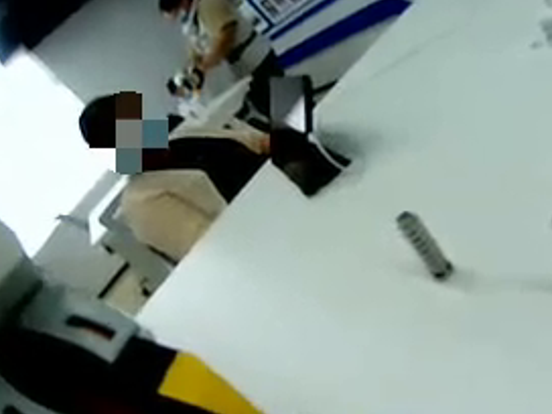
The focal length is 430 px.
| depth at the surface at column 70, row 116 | 3941 mm |
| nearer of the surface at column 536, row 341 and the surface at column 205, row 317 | the surface at column 536, row 341 |
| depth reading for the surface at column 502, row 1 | 561 mm |
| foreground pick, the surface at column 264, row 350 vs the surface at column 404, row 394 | the surface at column 404, row 394 |
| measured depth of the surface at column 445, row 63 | 537 mm |
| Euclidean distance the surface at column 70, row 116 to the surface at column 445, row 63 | 4195 mm |
